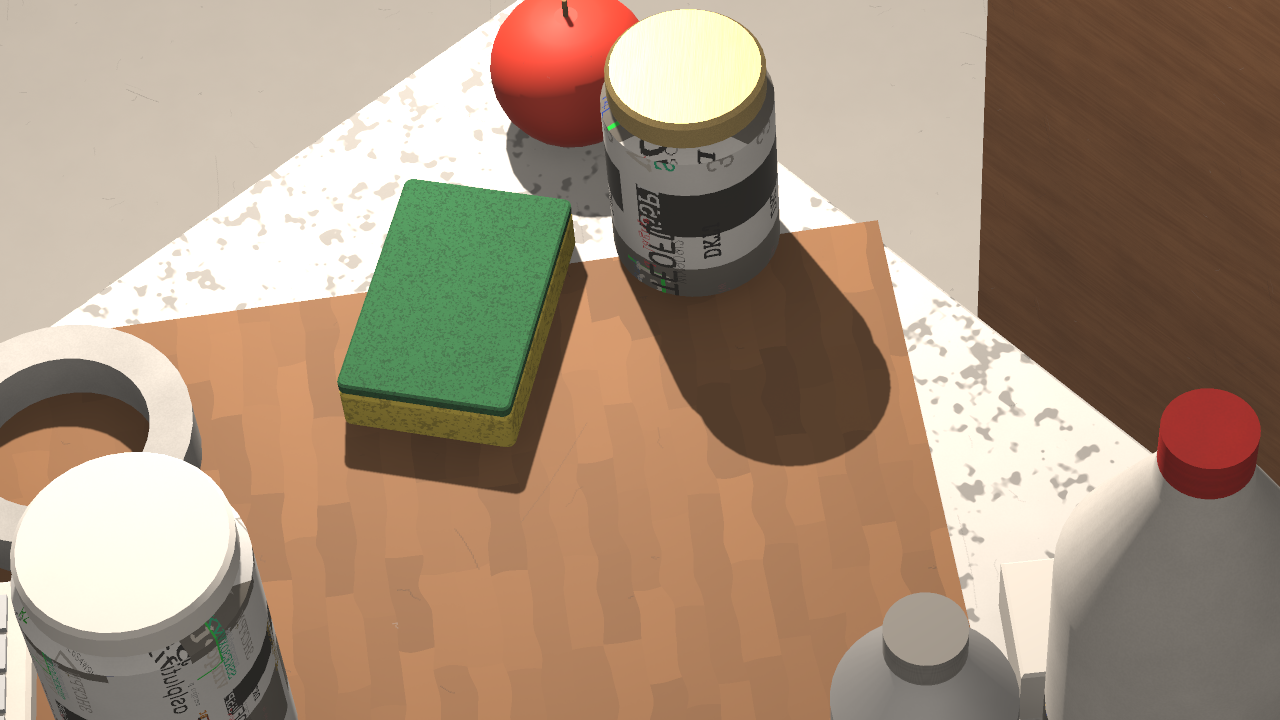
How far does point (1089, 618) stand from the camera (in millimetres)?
1069

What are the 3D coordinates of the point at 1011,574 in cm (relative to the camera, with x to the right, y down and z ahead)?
(14.5, 8.4, 132.7)

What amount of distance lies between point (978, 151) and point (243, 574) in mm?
1300

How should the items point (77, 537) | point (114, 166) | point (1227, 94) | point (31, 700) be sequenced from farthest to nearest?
point (114, 166), point (1227, 94), point (31, 700), point (77, 537)

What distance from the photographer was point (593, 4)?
1479 millimetres

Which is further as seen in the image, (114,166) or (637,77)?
(114,166)

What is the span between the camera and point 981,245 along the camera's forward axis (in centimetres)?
208.0

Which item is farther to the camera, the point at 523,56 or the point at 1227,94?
the point at 1227,94

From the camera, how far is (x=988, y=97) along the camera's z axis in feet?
6.46

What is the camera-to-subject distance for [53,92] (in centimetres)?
254.1

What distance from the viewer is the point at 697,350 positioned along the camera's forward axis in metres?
1.44

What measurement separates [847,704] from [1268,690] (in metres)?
0.18

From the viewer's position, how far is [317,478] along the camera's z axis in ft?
4.64

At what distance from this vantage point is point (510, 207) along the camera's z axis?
1.46 m

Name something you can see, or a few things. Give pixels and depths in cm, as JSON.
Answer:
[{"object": "jar", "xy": [145, 597], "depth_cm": 120.8}]

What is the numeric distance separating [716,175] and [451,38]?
118.3 cm

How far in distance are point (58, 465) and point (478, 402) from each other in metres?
0.18

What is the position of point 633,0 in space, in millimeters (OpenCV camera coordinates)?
(-5, -271, 2562)
